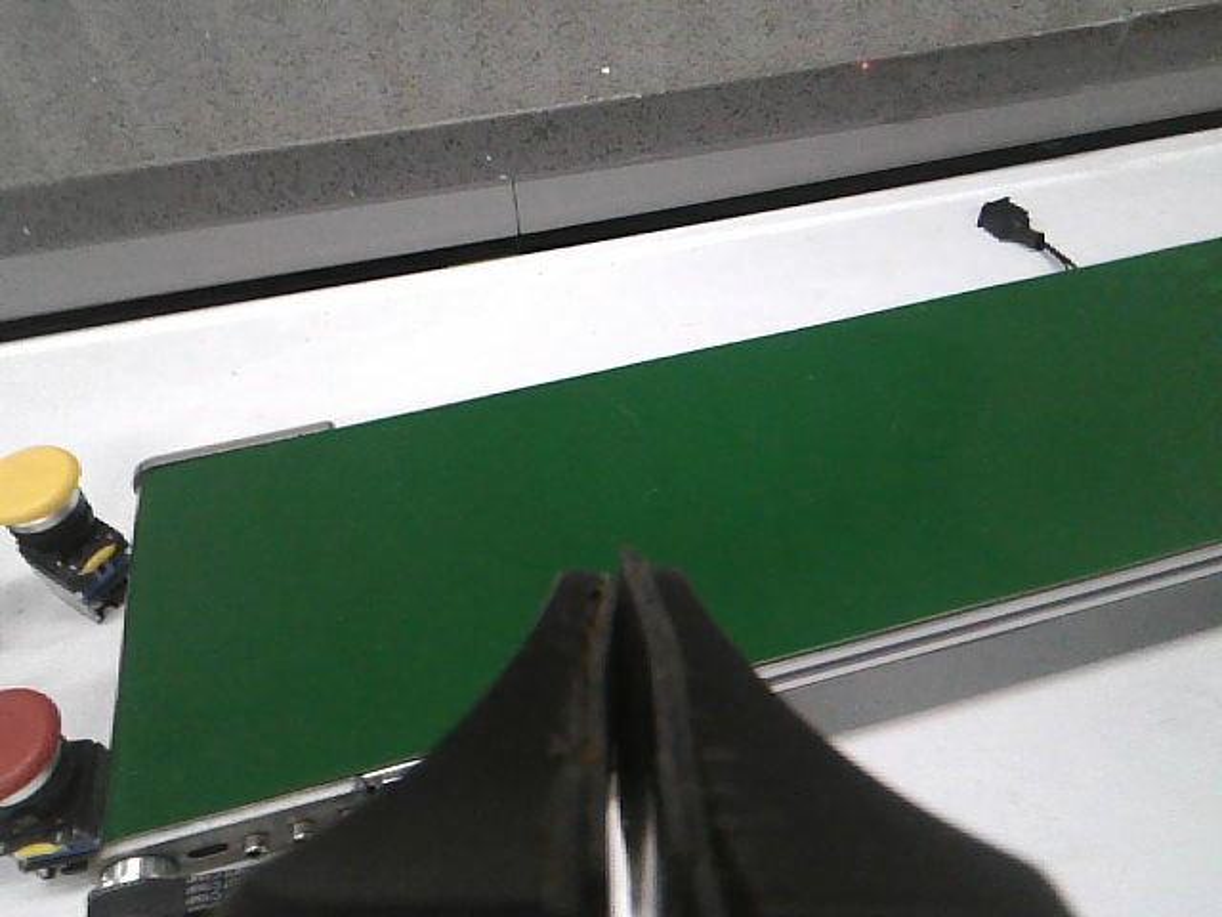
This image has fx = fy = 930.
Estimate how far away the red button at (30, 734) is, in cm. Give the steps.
Physical size ≈ 3.0 cm
Endpoints: (30, 690), (30, 782)
Size in pixels = 782 − 690 = 92 px
Depth = focal length × physical size / size in pixels = 930 × 3.0 / 92 = 30.3 cm
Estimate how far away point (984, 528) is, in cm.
33.8
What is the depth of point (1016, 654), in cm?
34.9
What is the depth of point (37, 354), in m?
0.522
